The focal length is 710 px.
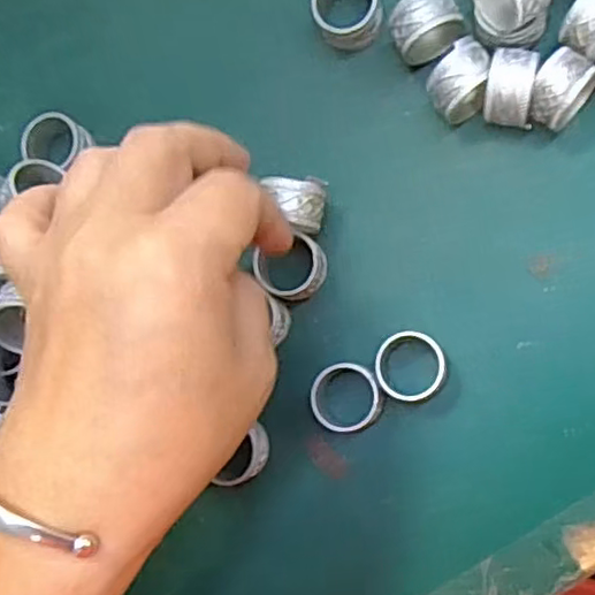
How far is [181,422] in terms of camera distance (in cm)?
18.8

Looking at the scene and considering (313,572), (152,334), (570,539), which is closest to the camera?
(152,334)

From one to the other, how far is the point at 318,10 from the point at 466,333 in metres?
0.14

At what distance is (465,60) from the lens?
0.895 feet

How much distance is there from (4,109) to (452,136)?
208 mm

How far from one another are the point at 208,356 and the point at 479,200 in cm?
14.8

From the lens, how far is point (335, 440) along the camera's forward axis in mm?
295

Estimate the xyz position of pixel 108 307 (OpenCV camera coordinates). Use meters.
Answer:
(-0.047, 0.003, 0.186)

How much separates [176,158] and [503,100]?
0.422ft

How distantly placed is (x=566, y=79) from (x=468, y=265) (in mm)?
77

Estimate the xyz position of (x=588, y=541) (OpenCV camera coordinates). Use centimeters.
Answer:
(11.4, 9.6, 26.5)

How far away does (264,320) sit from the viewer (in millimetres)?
221

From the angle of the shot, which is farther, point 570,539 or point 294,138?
point 294,138

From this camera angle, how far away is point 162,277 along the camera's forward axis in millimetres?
185

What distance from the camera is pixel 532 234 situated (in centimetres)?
28.4

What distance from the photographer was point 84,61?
350mm

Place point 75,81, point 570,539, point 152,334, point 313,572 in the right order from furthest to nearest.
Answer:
point 75,81, point 313,572, point 570,539, point 152,334

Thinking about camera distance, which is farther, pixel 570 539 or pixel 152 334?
pixel 570 539

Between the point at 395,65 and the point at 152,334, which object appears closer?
the point at 152,334

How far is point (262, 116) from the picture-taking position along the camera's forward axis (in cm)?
32.5

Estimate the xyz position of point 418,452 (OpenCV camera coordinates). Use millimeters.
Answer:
(49, 64, 285)

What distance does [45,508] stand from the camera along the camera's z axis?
0.18 meters

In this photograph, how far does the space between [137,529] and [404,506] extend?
132mm
